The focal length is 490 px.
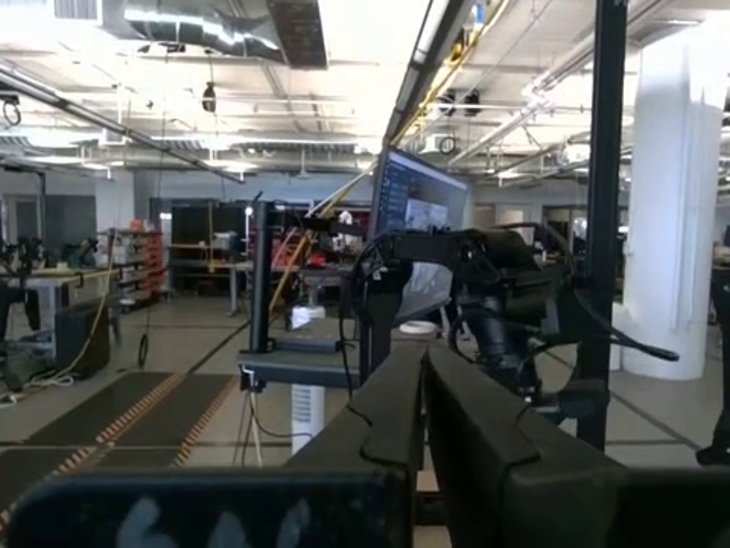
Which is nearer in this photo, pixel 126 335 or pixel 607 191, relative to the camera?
pixel 607 191

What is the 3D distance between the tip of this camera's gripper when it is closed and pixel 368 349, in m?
0.67

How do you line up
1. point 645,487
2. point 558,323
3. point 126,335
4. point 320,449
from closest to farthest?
point 645,487
point 320,449
point 558,323
point 126,335

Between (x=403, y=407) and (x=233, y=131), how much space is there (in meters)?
6.22

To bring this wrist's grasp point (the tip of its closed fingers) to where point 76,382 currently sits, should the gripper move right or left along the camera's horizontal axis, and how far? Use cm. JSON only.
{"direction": "left", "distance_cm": 224.9}

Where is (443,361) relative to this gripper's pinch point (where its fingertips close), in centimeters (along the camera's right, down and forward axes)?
(0.2, -0.4, -1.7)

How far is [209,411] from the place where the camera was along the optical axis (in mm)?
3333

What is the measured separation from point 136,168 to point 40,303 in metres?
2.20

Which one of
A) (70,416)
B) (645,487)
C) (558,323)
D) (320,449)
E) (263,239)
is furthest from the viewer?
(70,416)

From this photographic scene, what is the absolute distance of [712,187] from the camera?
3768 mm

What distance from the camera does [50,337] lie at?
419.3 cm

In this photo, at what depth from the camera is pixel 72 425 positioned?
310.0 cm

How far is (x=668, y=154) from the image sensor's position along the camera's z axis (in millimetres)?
3725

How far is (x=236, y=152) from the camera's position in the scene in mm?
5975

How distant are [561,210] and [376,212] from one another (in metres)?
5.32

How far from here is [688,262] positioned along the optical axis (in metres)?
3.74

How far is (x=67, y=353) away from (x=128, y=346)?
721mm

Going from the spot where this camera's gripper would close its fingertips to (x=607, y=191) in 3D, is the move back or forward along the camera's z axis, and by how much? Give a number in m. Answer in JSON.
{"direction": "forward", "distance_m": 0.648}

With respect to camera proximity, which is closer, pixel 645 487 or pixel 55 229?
pixel 645 487

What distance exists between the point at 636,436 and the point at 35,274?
4819 mm

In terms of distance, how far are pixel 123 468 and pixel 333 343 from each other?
1983 mm

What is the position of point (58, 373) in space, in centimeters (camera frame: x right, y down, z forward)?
(-245.0, 79.8, 395.9)

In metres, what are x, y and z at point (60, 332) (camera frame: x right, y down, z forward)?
(-2.496, 0.480, 4.059)

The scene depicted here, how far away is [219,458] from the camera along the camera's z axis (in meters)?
2.69

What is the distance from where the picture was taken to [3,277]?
4.00m

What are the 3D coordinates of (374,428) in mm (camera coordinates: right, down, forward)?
(1, 21, 67)

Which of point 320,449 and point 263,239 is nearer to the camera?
point 320,449
